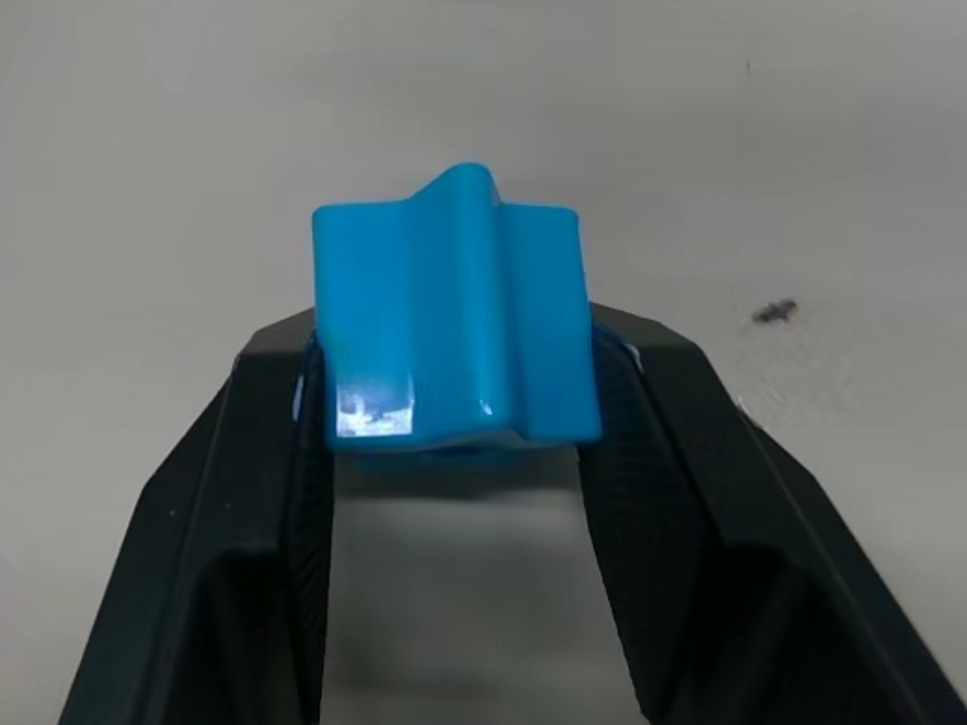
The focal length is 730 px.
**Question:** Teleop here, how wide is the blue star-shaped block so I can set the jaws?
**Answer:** About 1.2 in across.

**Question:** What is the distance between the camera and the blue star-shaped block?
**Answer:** It's roughly 2.9 in from the lens.

